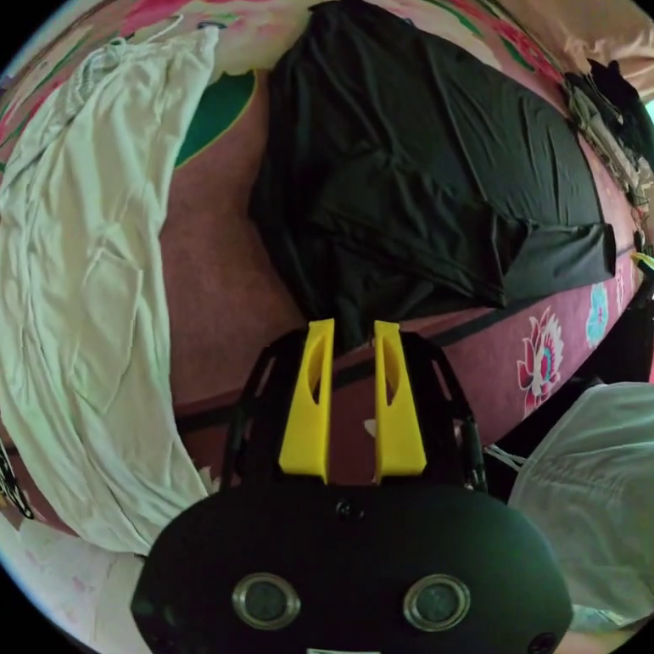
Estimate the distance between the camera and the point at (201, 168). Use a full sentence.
Along the camera's viewing axis, the point at (201, 168) is 16.5 cm out.

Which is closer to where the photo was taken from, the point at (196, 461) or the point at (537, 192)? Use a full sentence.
Between the point at (537, 192) and the point at (196, 461), the nearer to the camera turns out to be the point at (196, 461).

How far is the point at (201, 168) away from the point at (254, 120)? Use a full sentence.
Between the point at (201, 168) and the point at (254, 120), the distance is 6.8 cm.

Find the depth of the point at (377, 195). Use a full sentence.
The point at (377, 195) appears at a camera distance of 18.5 cm.

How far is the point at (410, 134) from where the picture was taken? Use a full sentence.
In camera coordinates, the point at (410, 134) has a depth of 18.7 cm.

